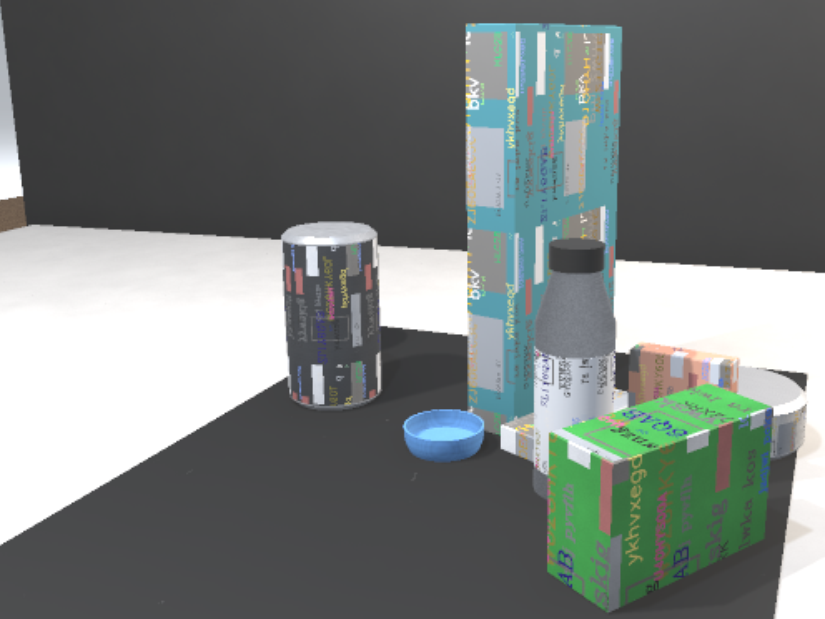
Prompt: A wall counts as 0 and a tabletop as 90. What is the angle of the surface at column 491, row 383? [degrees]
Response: 0

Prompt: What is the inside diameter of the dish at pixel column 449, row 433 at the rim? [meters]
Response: 0.048

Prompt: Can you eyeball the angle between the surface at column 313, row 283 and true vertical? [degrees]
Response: 0

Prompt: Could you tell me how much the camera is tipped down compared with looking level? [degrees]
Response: 16

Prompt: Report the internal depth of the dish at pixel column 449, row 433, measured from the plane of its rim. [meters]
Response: 0.011

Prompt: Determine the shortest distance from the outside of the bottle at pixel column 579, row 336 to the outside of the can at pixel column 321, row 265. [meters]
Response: 0.159

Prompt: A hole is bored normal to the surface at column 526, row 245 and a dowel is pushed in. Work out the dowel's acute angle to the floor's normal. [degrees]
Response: 90

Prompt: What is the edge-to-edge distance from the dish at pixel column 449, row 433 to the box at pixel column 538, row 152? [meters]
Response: 0.008

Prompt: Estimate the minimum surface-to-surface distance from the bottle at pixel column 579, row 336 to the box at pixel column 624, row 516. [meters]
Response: 0.039

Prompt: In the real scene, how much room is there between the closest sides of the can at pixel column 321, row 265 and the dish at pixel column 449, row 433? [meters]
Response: 0.063

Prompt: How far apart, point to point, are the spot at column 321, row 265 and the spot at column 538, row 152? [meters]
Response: 0.162

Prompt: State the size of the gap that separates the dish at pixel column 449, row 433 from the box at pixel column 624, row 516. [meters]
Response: 0.125

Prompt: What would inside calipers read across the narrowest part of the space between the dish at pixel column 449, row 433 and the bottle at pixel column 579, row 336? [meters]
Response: 0.046

